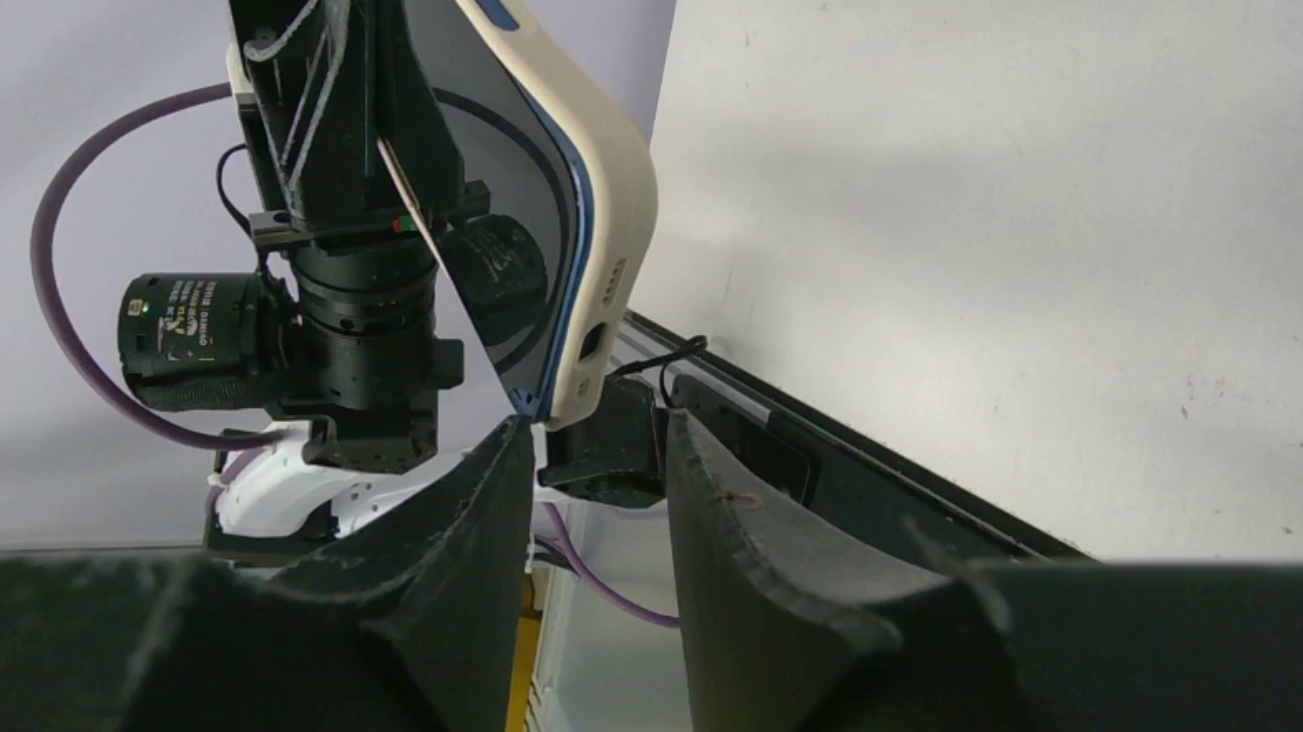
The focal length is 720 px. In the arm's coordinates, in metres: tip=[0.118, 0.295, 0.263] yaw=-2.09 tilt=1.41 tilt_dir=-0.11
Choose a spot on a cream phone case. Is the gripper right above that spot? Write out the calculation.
Cream phone case: at (598, 185)
Spot straight below the gripper: (1290, 460)
Offset right in the picture: about 0.039 m, ignoring height (the point only appears left of the landing spot because of the viewpoint)
Offset up in the picture: about 0.034 m
Picture right, in the arm's axes = (cos(yaw), sin(yaw)) = (cos(-2.09), sin(-2.09)) = (-0.496, -0.868)
Picture up, in the arm's axes = (-sin(yaw), cos(yaw)) = (0.868, -0.496)
Move = offset right * picture right + offset up * picture up = 0.039 * (-0.496, -0.868) + 0.034 * (0.868, -0.496) = (0.010, -0.051) m
Target = tip + move = (0.118, 0.295) + (0.010, -0.051) = (0.128, 0.244) m
Length of the move = sqrt(0.010^2 + (-0.051)^2) = 0.052 m
Lined up (within 0.02 m)? 0.052 >= 0.02, so no
